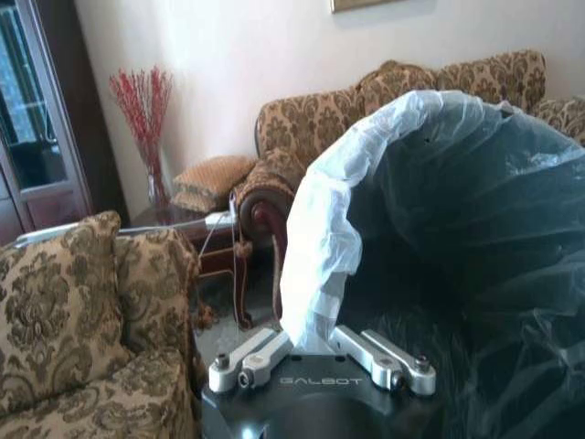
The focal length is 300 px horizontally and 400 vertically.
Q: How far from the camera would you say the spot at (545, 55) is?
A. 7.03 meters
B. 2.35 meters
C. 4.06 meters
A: B.
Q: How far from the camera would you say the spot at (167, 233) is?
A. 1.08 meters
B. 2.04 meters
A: A.
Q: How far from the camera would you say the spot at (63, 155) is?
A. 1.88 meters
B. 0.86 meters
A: A.
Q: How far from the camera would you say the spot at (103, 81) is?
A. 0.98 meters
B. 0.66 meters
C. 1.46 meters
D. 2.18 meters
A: D.
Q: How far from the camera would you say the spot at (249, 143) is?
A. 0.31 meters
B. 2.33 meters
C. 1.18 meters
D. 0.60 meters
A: B.
